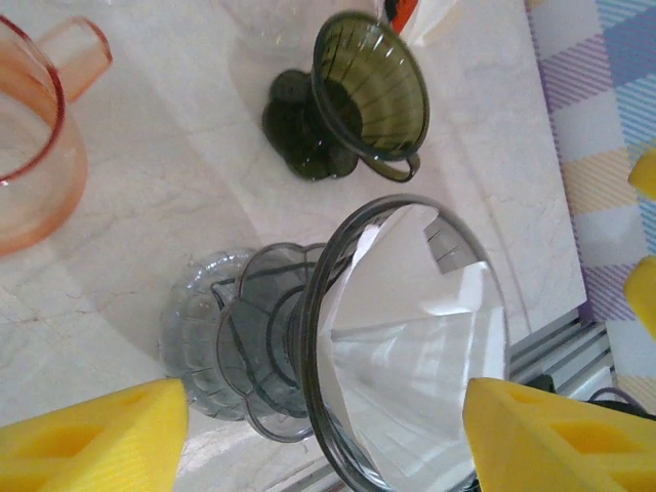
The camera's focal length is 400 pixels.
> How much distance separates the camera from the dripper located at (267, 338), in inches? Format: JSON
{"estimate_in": 7.1}
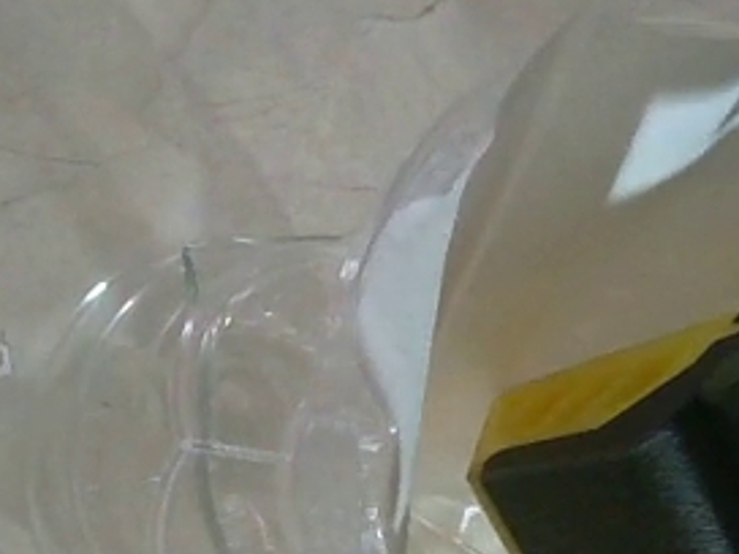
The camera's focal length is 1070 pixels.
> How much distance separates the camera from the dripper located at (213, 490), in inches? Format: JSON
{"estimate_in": 10.5}
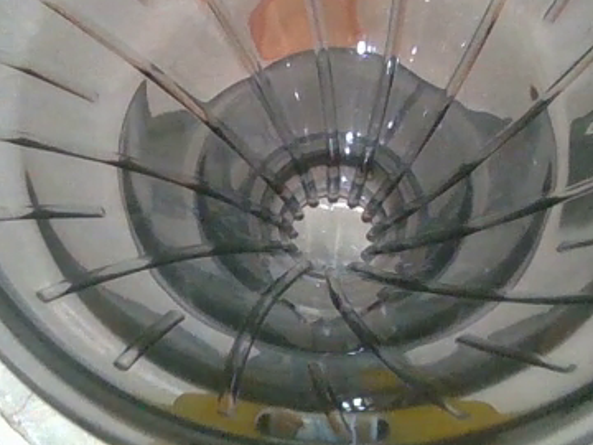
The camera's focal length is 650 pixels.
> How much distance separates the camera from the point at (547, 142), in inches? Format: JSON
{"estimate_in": 4.2}
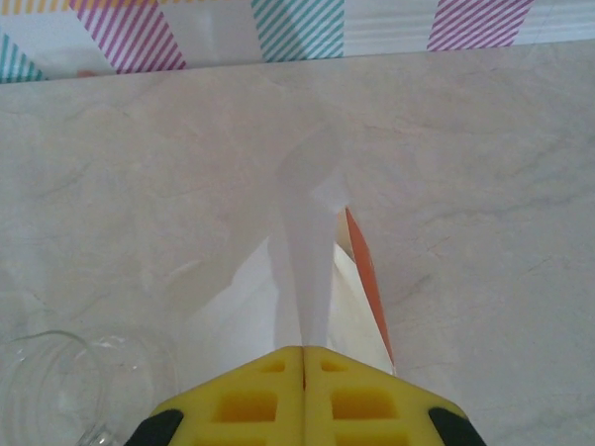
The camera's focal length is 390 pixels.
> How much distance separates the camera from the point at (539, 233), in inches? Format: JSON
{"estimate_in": 13.1}
